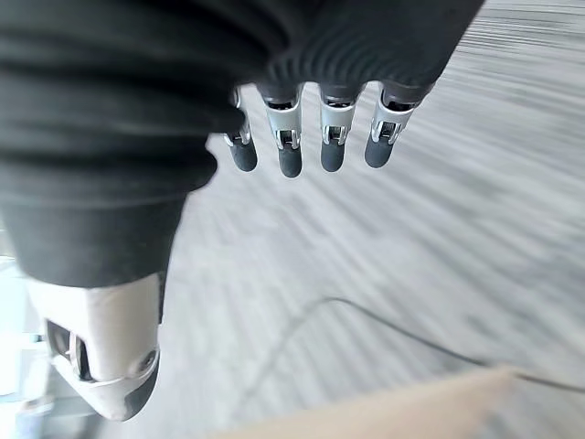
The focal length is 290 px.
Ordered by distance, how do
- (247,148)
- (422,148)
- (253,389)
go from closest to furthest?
(247,148)
(422,148)
(253,389)

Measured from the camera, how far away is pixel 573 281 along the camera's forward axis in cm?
49.2

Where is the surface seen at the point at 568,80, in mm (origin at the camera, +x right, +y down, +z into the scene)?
(569, -300, 547)

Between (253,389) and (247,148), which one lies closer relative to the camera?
(247,148)

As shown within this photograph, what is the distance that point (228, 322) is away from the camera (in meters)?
1.239

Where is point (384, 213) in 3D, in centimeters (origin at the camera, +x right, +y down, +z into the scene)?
(28.9, -5.4, 78.1)

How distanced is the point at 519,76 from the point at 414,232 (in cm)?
39.6

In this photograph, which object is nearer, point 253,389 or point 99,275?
point 99,275

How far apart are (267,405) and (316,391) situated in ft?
0.779

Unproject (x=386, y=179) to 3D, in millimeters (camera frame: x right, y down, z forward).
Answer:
(299, -148, 794)

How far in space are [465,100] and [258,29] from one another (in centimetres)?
83.1

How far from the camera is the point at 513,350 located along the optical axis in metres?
0.538

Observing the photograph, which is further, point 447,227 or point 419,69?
point 447,227

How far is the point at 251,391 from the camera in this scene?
1.048 m

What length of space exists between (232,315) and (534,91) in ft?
3.804

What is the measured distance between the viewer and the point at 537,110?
1.891 feet

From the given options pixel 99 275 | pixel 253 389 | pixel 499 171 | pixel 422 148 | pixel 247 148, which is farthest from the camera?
pixel 253 389

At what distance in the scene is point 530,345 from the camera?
1.704ft

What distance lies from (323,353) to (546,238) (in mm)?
594

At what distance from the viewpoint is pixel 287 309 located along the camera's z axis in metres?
0.985

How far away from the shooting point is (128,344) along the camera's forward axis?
0.094 m

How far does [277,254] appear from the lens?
1073 millimetres

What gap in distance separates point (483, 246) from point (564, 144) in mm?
234
